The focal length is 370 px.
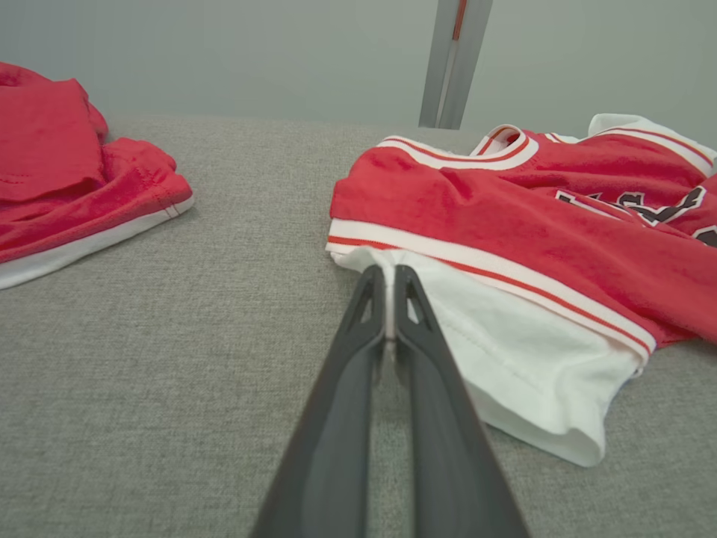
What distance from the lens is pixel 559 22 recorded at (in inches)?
21.05

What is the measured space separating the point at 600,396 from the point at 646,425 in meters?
0.03

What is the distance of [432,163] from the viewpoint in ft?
0.72

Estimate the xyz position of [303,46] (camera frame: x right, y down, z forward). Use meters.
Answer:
(-0.086, -0.348, 0.560)

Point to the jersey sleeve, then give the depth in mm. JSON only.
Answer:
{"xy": [535, 373], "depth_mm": 142}

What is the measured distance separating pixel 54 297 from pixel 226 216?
9.0 centimetres

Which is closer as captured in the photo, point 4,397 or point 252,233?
point 4,397

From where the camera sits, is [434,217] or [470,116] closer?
[434,217]

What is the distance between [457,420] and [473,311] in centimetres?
9.5

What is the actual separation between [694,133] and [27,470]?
3.286ft

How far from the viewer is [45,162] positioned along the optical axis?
19.8cm

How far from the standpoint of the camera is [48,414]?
0.448 ft

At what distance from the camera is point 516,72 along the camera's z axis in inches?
23.16

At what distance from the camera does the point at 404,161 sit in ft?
0.67

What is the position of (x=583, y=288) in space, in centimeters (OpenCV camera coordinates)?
(10.9, 0.9, 17.0)

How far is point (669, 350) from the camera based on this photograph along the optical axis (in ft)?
0.55

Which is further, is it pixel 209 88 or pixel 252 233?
pixel 209 88

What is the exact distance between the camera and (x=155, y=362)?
0.499 ft
